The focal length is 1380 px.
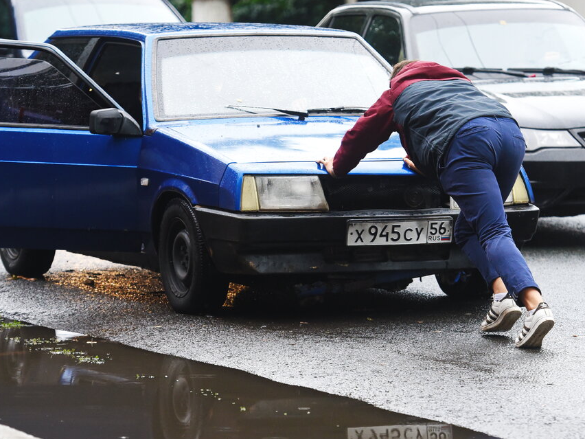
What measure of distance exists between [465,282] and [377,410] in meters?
2.68

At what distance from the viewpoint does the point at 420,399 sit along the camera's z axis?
549 centimetres

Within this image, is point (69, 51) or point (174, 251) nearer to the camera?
point (174, 251)

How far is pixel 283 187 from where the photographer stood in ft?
22.4

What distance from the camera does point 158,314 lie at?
24.4ft

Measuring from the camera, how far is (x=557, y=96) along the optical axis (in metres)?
9.75

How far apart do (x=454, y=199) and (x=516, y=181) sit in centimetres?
89

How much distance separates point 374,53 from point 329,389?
10.8ft

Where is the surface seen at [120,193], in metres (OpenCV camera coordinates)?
(-0.94, -0.14, 7.53)

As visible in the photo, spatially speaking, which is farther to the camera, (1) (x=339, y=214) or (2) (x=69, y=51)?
(2) (x=69, y=51)

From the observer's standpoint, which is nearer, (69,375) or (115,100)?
(69,375)

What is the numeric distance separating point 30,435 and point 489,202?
2661mm

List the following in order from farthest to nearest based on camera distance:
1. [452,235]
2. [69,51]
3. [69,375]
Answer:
[69,51]
[452,235]
[69,375]

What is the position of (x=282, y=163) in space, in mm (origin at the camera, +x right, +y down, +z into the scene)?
(-49, -276, 6850)

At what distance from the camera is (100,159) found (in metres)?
7.53

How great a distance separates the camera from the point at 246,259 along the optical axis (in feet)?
22.4

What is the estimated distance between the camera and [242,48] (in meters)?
8.06

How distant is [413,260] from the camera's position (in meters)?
7.07

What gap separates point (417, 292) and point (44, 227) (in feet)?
7.28

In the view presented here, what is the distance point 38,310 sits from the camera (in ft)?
25.1

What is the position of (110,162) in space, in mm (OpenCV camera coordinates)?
(-990, -311, 7517)

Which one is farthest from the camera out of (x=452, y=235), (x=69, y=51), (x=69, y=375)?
(x=69, y=51)

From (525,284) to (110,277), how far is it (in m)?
3.31
